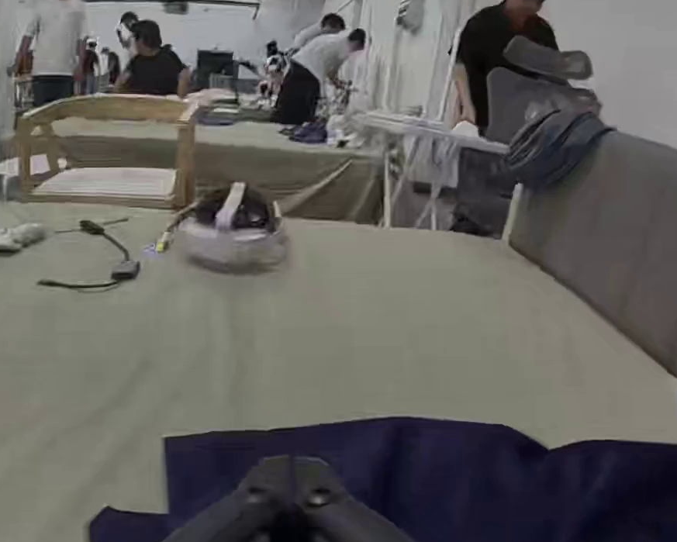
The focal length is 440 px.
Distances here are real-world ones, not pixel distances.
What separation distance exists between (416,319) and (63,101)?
1403 millimetres

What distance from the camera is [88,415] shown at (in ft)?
1.248

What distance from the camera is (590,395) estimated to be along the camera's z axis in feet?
1.829

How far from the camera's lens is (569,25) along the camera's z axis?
2.537 metres

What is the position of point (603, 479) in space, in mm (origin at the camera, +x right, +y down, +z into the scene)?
(268, 203, 359)

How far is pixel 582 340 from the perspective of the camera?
2.340 ft

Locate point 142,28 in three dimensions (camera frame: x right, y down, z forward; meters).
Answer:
(-1.431, -1.847, 2.777)

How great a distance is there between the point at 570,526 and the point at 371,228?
88.2 centimetres

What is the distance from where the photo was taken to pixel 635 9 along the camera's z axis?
1.932 m

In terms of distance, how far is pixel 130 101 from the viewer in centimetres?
144.2

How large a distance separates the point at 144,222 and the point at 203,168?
1150mm

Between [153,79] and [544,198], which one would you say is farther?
[153,79]

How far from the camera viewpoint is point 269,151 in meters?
2.030

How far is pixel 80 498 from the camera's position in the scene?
0.961ft

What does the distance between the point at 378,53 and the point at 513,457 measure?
515.4cm

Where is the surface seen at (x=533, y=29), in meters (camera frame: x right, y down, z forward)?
(0.941, -1.137, 1.776)

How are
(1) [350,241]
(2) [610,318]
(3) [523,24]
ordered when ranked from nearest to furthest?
1. (2) [610,318]
2. (1) [350,241]
3. (3) [523,24]

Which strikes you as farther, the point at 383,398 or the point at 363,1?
the point at 363,1

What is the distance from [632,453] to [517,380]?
0.203m

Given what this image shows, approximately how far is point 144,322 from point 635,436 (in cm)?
67.9

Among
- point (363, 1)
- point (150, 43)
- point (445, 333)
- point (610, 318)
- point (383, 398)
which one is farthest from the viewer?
point (363, 1)

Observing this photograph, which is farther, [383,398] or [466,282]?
[466,282]

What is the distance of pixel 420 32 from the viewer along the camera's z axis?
3657 millimetres
